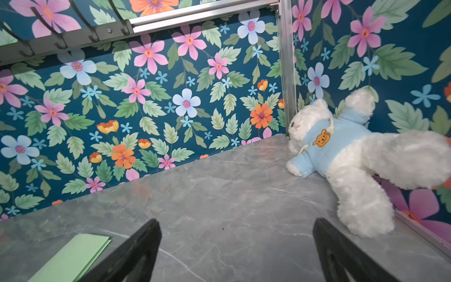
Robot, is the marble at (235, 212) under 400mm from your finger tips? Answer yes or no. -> yes
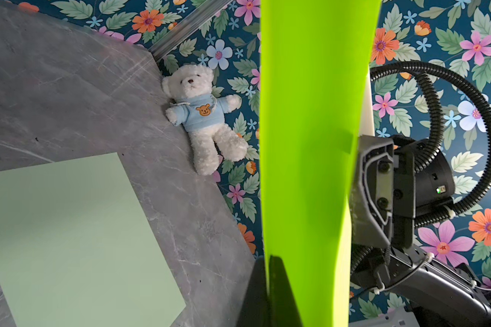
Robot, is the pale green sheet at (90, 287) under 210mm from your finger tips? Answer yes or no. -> no
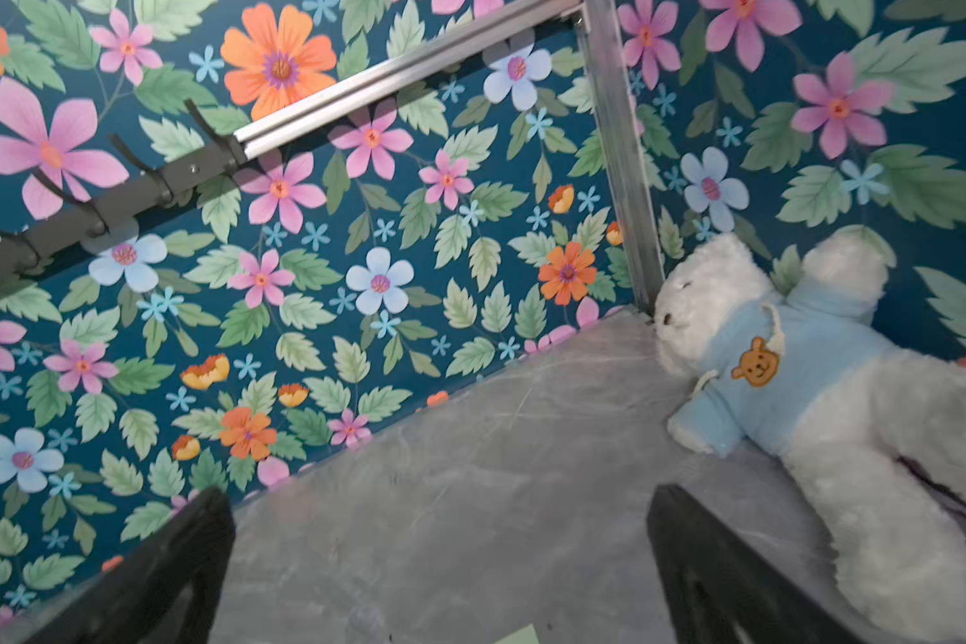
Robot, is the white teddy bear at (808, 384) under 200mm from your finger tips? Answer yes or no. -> no
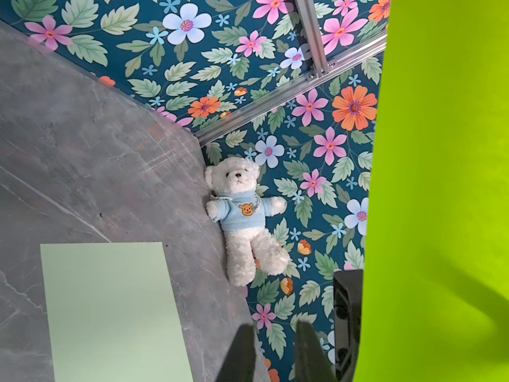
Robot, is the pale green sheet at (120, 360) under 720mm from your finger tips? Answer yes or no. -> yes
